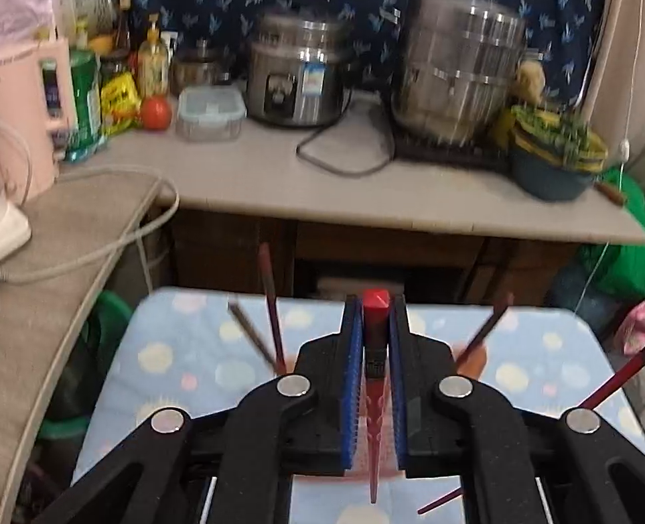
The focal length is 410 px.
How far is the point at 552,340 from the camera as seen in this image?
543mm

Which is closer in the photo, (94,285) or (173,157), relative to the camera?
(94,285)

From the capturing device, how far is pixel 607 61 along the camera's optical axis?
2.872 feet

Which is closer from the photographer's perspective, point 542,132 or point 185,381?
point 185,381

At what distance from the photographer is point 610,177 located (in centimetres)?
99.7

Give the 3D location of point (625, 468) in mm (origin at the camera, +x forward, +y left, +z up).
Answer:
(49, -48, -38)

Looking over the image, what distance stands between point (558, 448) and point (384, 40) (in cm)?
119.2

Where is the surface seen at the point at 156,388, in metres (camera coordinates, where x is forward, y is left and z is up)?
(0.450, 0.199, -0.155)

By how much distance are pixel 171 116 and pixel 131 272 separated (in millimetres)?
399

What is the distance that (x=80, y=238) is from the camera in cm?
52.8

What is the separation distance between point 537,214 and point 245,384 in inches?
25.87

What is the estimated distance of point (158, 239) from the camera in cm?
87.0

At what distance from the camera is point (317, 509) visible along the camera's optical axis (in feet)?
1.184

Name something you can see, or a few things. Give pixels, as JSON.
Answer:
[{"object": "red chopstick", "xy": [374, 407]}]

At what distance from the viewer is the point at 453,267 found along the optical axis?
3.416 feet

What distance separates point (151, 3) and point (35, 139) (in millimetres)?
703

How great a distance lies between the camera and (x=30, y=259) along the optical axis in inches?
18.76

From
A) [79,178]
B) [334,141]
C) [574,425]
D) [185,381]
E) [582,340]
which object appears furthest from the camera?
[334,141]
